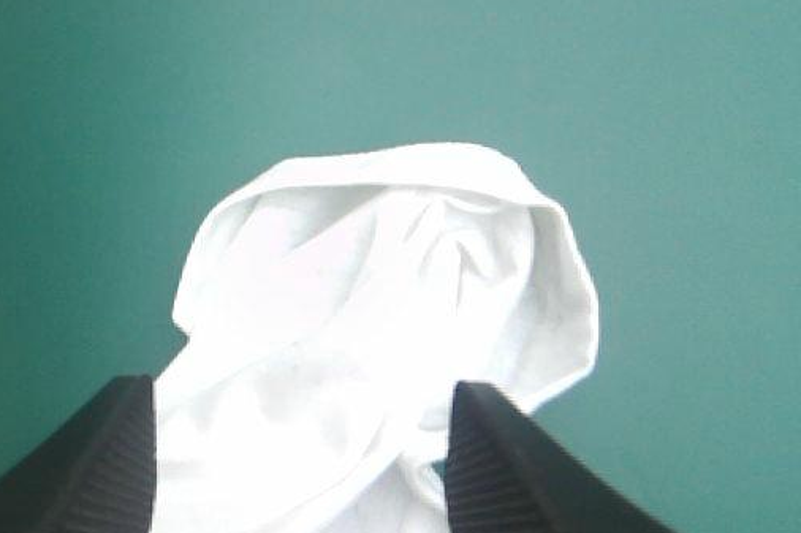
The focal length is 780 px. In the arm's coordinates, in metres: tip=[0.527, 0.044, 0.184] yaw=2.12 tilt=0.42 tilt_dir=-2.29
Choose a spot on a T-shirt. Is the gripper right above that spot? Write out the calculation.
T-shirt: at (374, 283)
Going straight down, the gripper lands at: (340, 359)
Offset right in the image ≈ 0.008 m
Offset up in the image ≈ 0.021 m
Image right, in the arm's axes = (cos(yaw), sin(yaw)) = (cos(2.12), sin(2.12)) = (-0.522, 0.853)
Image up, in the arm's axes = (-sin(yaw), cos(yaw)) = (-0.853, -0.522)
Move = offset right × image right + offset up × image up = 0.008 × (-0.522, 0.853) + 0.021 × (-0.853, -0.522) = (-0.022, -0.004) m
Goal = tip + move = (0.527, 0.044) + (-0.022, -0.004) = (0.505, 0.040) m
Distance to move = √((-0.022)² + (-0.004)²) = 0.022 m
Lined up (within 0.02 m)? 0.022 ≥ 0.02, so no
